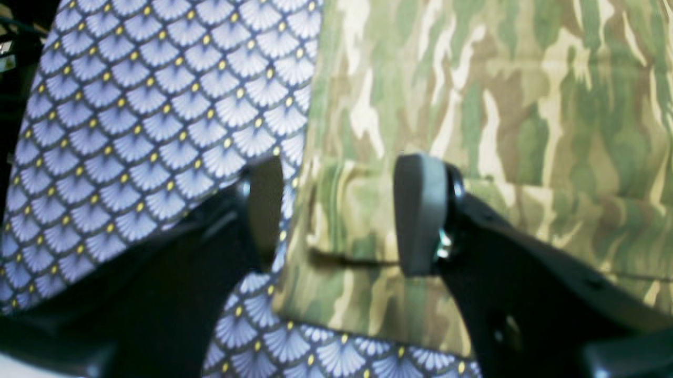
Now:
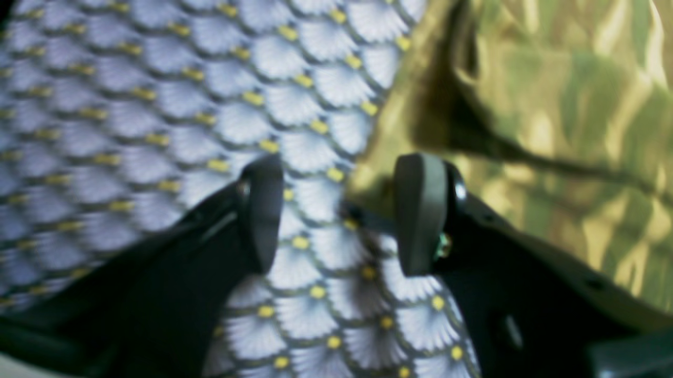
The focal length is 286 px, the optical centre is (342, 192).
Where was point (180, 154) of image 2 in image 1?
hidden
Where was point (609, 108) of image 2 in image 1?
hidden
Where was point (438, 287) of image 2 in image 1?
[362, 363]
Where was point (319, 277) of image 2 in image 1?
[273, 371]
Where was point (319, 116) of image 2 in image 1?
hidden
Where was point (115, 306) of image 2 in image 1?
on the gripper
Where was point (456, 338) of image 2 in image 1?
out of view
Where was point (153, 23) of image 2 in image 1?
[128, 205]
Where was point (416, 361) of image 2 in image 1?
out of view
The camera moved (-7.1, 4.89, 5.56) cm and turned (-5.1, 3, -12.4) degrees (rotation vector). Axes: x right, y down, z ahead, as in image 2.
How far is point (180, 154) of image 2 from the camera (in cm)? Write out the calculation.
In image 1: hidden, so can't triangulate
Estimated depth ≈ 15.6 cm
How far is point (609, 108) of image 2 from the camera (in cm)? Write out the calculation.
In image 1: hidden, so can't triangulate
Estimated depth ≈ 14.5 cm
